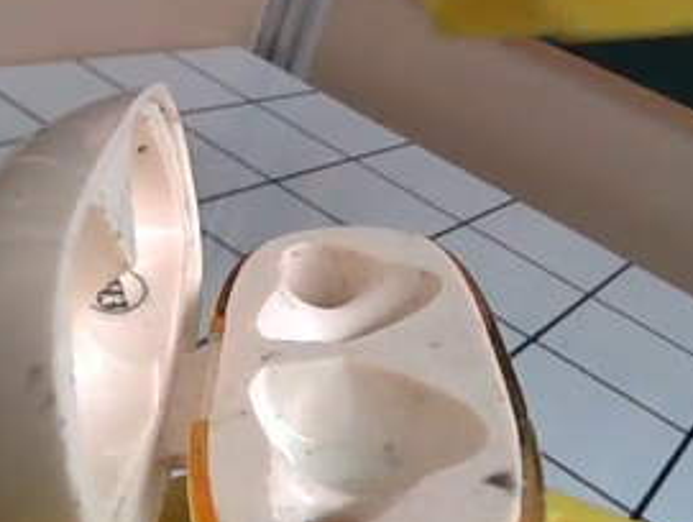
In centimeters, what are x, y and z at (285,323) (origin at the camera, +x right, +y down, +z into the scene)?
(-0.5, 0.5, 8.4)

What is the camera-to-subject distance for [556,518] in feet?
0.268

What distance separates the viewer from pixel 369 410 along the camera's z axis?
74 millimetres

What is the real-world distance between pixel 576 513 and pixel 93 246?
43 millimetres

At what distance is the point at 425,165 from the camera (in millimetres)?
797

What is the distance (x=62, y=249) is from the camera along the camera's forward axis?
6.4cm

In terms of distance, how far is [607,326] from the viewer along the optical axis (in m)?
0.645

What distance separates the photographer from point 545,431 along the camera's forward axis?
51.6 cm

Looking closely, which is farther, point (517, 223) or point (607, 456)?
point (517, 223)

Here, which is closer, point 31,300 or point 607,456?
point 31,300

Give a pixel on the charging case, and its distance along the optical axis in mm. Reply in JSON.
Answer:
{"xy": [343, 426], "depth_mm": 74}

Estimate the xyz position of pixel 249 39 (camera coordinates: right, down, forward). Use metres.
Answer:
(-0.090, -0.205, 0.923)

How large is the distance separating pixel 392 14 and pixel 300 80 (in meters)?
0.103

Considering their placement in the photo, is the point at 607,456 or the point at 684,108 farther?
the point at 684,108

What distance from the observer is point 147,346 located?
0.264ft

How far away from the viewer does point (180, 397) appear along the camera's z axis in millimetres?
78

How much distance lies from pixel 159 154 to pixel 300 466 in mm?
35

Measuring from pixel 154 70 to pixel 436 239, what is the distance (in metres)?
0.272
